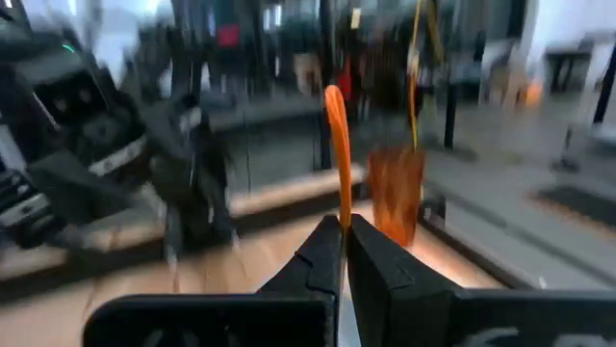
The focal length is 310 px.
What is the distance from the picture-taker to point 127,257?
0.520 meters

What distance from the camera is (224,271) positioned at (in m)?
0.501

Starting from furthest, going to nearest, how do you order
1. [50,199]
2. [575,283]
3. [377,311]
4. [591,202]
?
[591,202], [575,283], [50,199], [377,311]

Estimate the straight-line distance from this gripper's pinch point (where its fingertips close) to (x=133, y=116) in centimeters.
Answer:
24.9

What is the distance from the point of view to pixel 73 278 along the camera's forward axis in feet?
1.624

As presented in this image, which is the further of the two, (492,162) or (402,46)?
(492,162)

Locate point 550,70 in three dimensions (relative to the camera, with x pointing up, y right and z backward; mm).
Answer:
(1543, 3558, -4666)

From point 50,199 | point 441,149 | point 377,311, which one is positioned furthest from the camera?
point 441,149

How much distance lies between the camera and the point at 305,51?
11.306 ft

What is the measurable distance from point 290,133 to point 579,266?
9.270 feet

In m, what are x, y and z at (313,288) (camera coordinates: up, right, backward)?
(-0.022, 0.000, -0.059)

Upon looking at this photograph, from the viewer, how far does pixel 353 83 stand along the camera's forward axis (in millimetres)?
2293

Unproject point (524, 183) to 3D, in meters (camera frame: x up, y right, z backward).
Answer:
(-0.084, 1.697, -2.507)

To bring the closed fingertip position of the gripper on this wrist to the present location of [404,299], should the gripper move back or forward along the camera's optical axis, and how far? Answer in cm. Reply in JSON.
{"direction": "back", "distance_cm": 5.3}

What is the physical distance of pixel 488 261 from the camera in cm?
44.7

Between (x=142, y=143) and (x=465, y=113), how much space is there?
510.6 cm

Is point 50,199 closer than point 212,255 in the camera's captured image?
Yes

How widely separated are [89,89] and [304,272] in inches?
10.95

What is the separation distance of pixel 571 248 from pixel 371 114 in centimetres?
246.2

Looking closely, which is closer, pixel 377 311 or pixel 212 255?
pixel 377 311

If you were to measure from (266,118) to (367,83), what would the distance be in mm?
1525

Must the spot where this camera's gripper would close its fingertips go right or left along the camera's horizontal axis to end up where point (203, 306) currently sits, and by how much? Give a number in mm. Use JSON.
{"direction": "left", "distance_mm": 23}

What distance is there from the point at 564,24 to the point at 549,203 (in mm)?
3660

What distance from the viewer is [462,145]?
11.347ft

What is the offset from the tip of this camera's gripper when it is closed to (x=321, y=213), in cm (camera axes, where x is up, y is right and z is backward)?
(-6.4, 0.5, -53.1)

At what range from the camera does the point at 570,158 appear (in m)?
2.867

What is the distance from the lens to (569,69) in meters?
4.625
